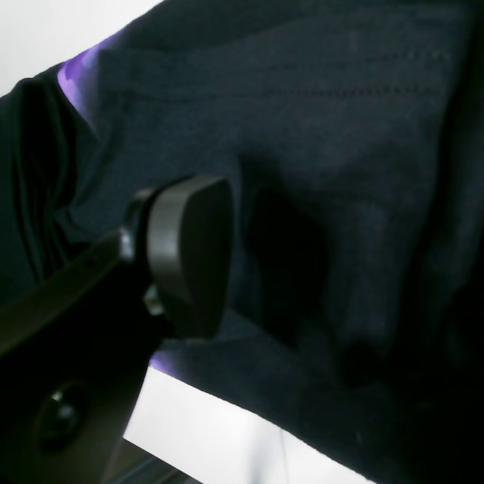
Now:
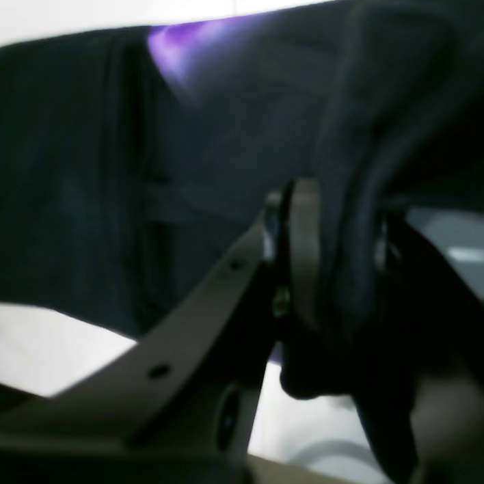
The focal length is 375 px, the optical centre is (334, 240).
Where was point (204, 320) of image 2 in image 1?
on the gripper
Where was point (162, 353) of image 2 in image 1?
on the gripper
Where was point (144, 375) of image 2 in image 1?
on the gripper
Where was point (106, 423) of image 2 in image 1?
on the gripper
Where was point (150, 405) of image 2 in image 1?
on the gripper
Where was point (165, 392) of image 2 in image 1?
on the gripper
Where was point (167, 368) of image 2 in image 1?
on the gripper
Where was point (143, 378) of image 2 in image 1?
on the gripper
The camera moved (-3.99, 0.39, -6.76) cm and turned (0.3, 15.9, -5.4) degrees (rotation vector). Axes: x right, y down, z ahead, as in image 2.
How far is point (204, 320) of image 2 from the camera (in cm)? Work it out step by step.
Match in image 1: it moves with the camera, so can't triangulate
Estimated depth ≈ 6.9 cm
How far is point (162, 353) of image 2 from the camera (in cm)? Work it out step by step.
Match in image 1: it moves with the camera, so can't triangulate
Estimated depth ≈ 6.1 cm
